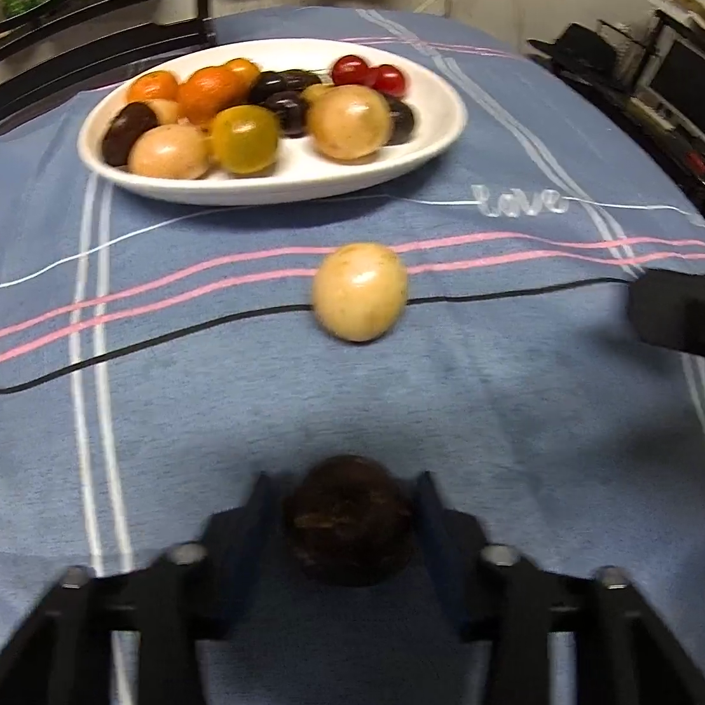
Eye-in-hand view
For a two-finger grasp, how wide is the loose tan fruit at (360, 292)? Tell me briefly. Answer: That'd be about 0.036 m.
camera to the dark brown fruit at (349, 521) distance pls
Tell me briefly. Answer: 0.108 m.
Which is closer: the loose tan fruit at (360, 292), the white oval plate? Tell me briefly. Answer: The loose tan fruit is nearer.
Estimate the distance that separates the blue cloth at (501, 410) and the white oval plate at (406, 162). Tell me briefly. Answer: roughly 0.121 m
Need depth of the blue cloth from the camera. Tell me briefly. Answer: Estimated at 0.150 m.
